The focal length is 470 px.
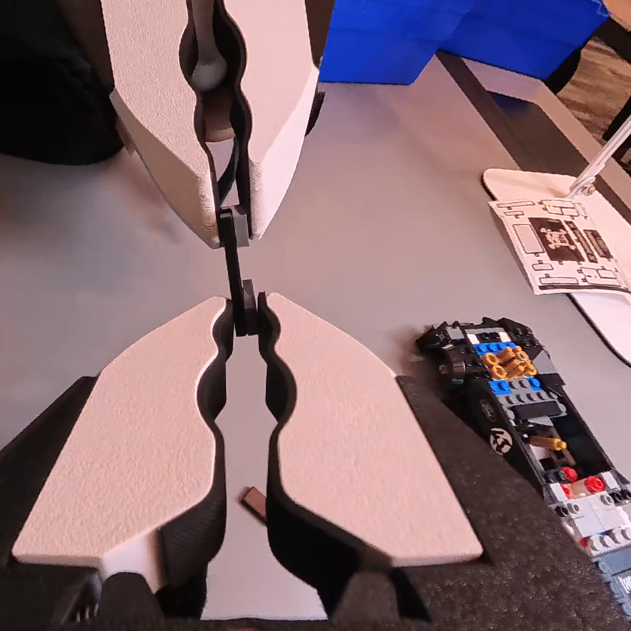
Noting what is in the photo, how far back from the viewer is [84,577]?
5.6 centimetres

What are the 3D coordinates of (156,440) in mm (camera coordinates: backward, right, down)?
(-77, -28, 22)

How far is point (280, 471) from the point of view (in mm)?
74

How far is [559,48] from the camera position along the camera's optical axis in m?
0.71

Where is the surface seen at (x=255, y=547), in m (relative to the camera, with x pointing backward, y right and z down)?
(-0.186, -0.026, 0.094)

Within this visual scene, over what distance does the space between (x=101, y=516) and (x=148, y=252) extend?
0.21 m

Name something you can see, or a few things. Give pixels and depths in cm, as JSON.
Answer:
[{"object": "sticker sheet", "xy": [561, 249], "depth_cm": 42.0}]

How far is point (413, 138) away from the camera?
47.1 centimetres

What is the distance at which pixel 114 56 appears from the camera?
0.14m

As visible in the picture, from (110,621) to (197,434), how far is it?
0.03 meters

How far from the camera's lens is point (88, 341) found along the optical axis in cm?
20.6

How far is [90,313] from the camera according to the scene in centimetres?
21.5

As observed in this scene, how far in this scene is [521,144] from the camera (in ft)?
1.86
